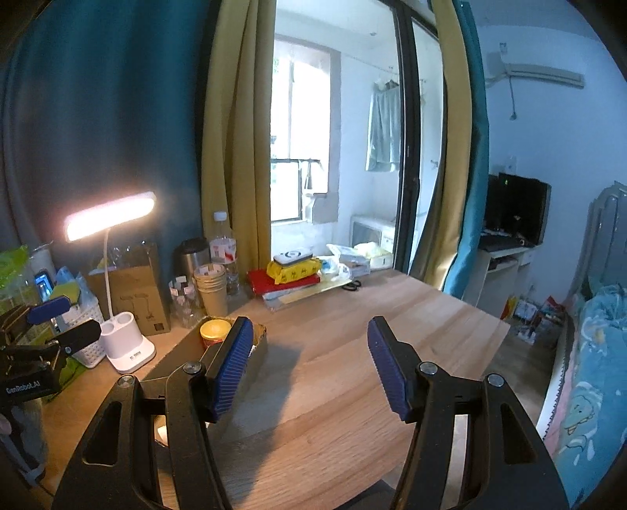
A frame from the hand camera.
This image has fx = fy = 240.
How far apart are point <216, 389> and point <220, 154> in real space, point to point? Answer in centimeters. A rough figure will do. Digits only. 54
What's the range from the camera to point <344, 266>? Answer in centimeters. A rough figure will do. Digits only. 72
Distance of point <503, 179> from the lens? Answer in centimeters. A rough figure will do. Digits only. 129
